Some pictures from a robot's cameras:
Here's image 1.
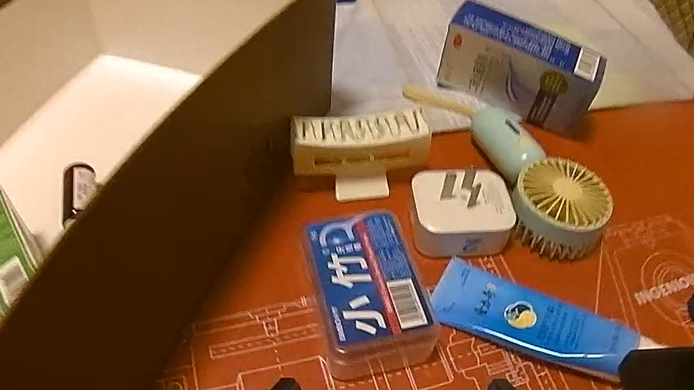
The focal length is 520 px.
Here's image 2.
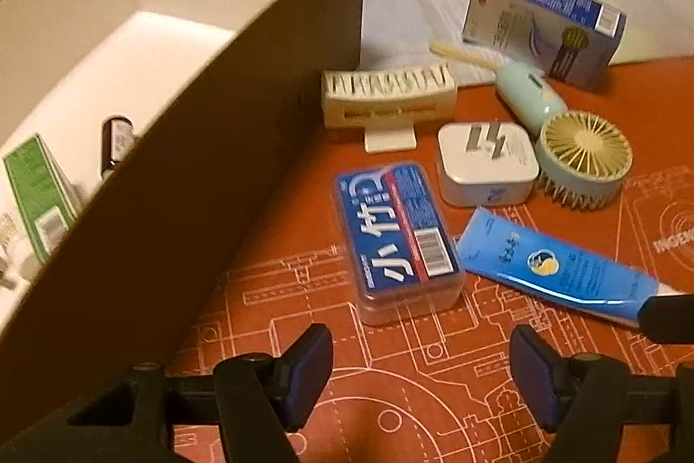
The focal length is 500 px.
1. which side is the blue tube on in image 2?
Right.
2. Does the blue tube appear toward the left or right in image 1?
Right.
